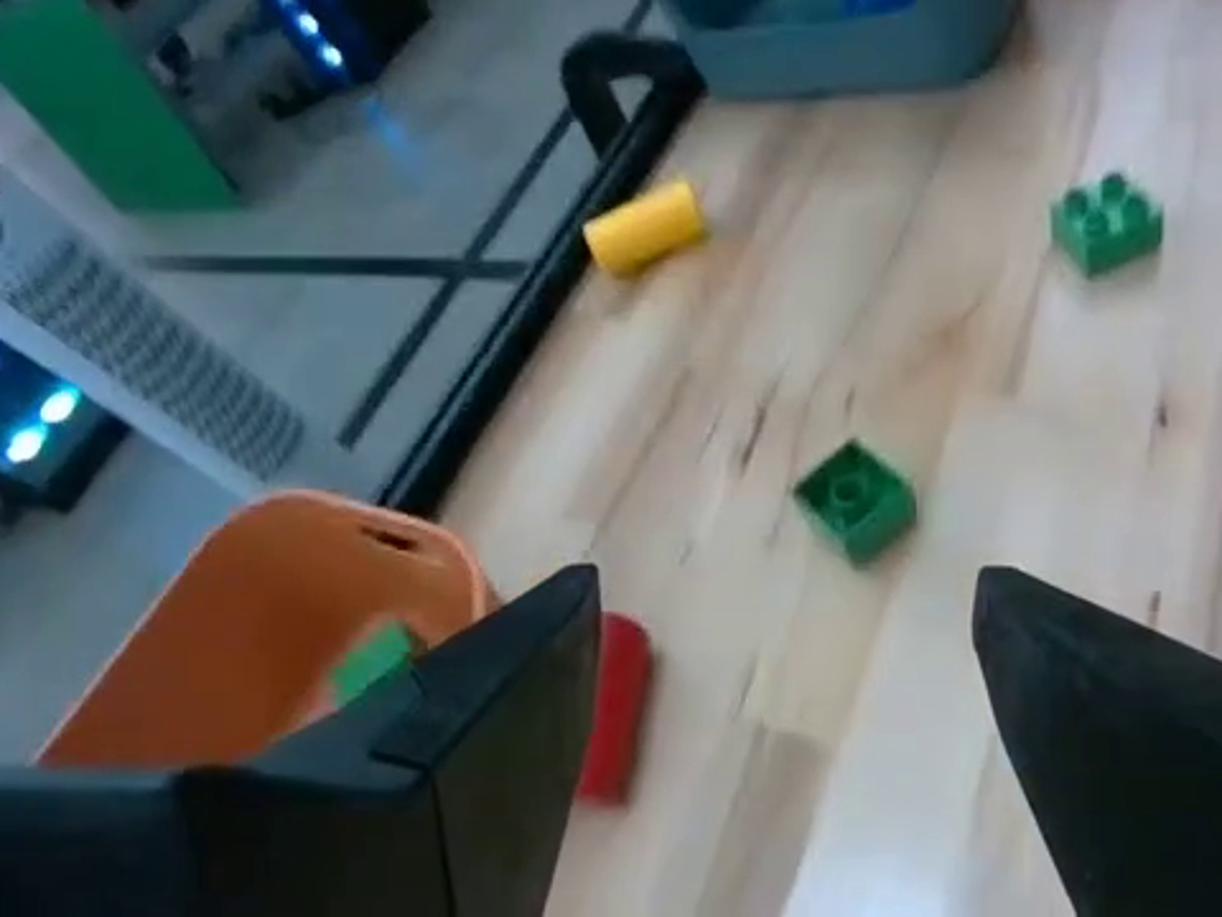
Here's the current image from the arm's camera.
Operator: Compute the depth of the small orange plastic bin located at (319, 569) in camera coordinates. Use mm. Just the number.
Robot: 331
Operator: I need the width of the small green plastic brick located at (856, 497). Use mm. Just the number.
Robot: 38
Operator: How distant is the small green plastic brick located at (856, 497) from the red block located at (625, 640) in mm? Just the number.
Robot: 99
